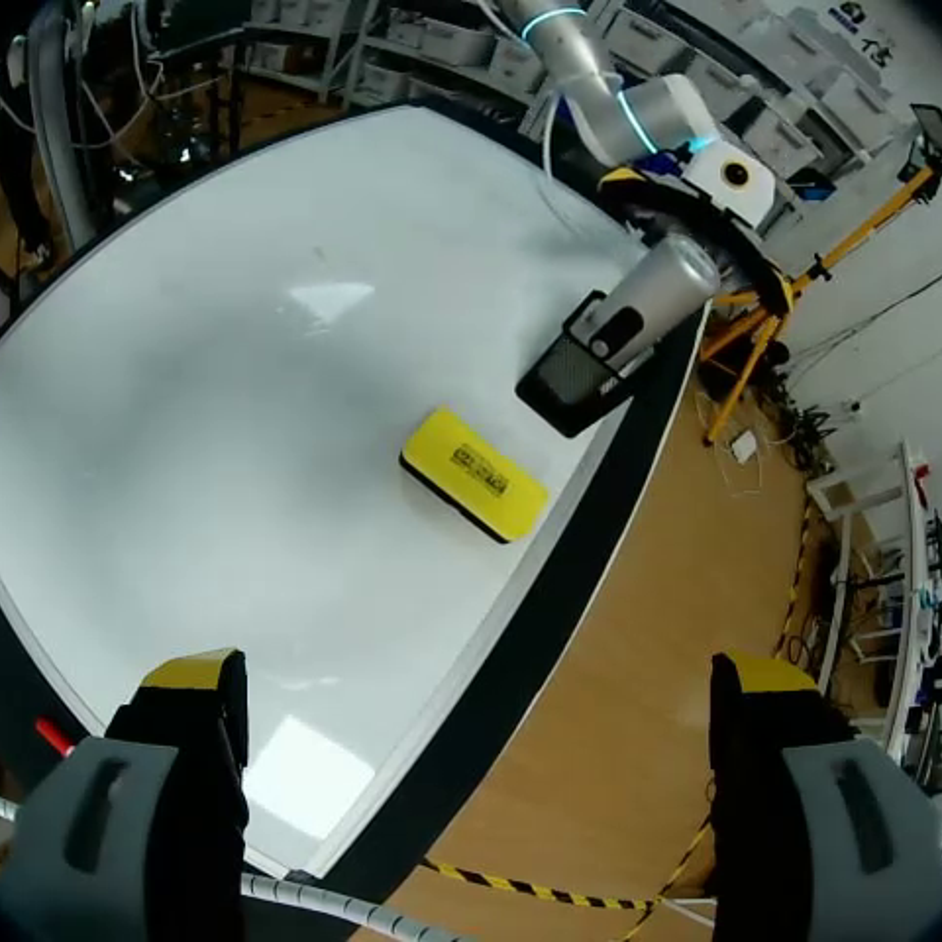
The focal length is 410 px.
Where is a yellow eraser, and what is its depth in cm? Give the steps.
Position in the image: (444, 452)
Opposite edges: (416, 430), (534, 525)
Apparent size = sqrt((534 - 416)^2 + (525 - 430)^2) = 151 px
Physical size: about 11.1 cm
Depth = focal length * physical size / apparent size = 410 * 11.1 / 151 = 30.1 cm
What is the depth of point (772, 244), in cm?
146.2
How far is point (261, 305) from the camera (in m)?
0.31
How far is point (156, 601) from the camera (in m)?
0.22
